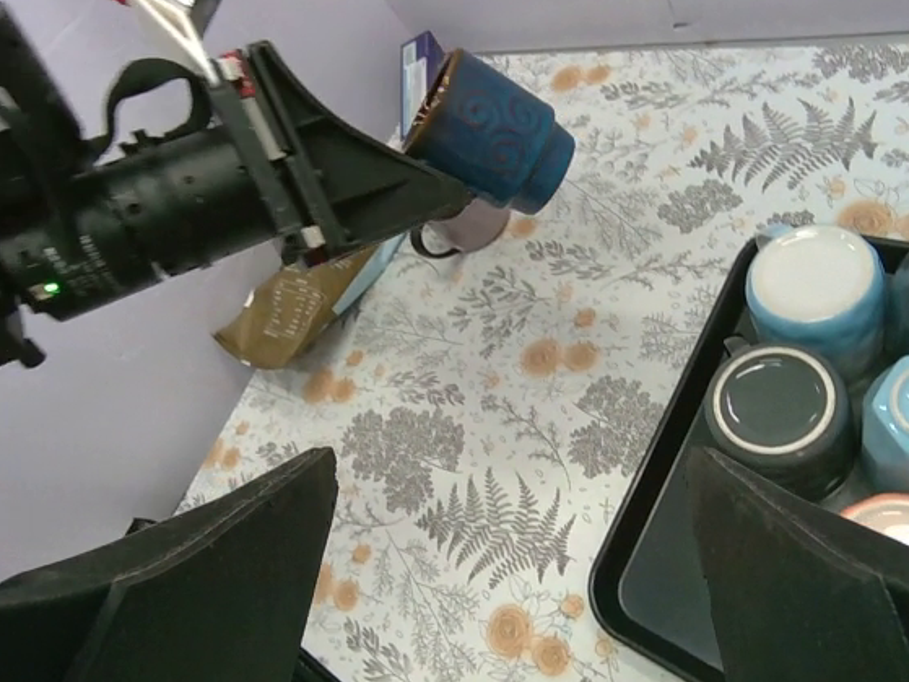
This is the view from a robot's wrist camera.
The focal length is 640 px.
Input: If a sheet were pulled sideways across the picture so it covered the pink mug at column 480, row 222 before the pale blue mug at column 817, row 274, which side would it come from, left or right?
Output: left
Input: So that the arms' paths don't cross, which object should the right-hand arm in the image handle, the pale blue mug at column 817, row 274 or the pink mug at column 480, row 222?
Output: the pale blue mug
